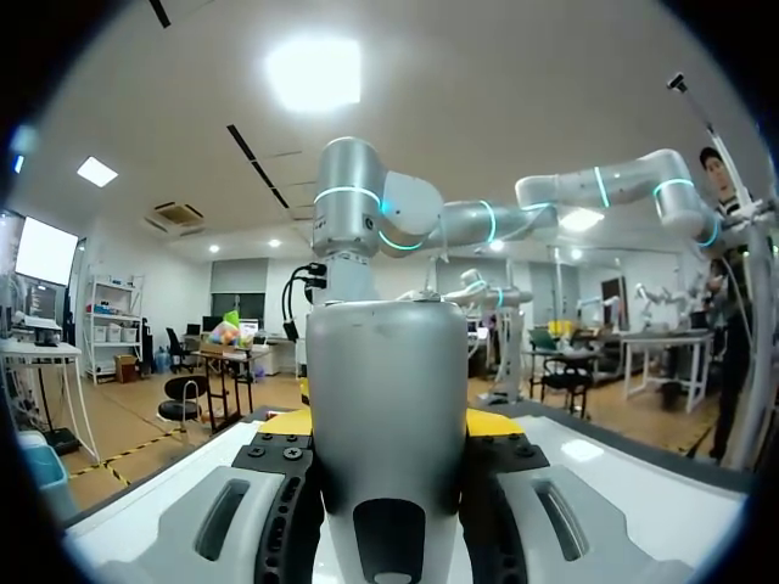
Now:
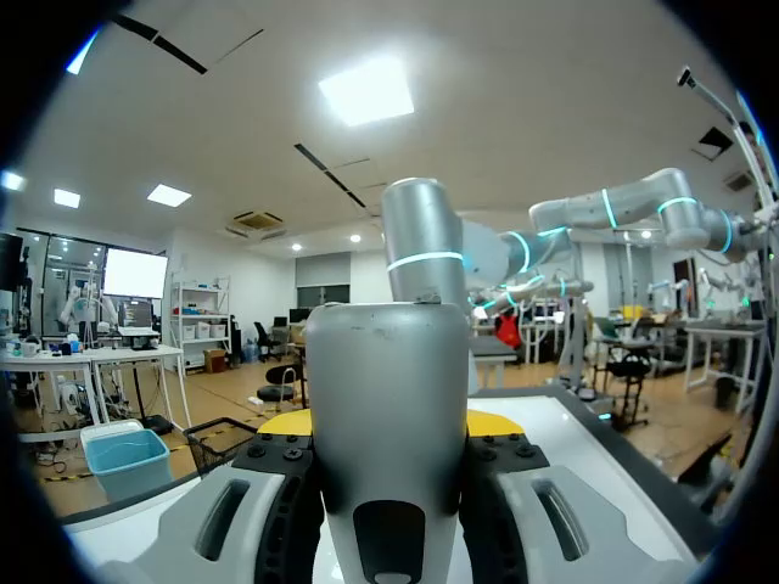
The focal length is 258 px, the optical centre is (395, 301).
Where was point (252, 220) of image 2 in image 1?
[172, 213]
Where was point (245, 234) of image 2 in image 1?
[164, 227]
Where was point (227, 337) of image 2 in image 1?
[138, 343]
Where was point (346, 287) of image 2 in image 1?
[261, 296]
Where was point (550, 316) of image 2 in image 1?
[473, 332]
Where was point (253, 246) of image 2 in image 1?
[171, 243]
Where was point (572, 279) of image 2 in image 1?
[510, 289]
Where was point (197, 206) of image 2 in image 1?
[122, 188]
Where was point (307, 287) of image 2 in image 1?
[222, 294]
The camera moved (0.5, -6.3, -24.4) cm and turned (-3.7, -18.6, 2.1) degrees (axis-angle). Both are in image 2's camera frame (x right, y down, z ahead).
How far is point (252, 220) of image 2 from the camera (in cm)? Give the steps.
Match in image 1: (172, 213)
Lens distortion: too large to triangulate
Depth ≈ 371.6 cm
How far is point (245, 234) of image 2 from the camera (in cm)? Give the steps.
Match in image 1: (164, 227)
Lens distortion: too large to triangulate
Depth ≈ 423.7 cm
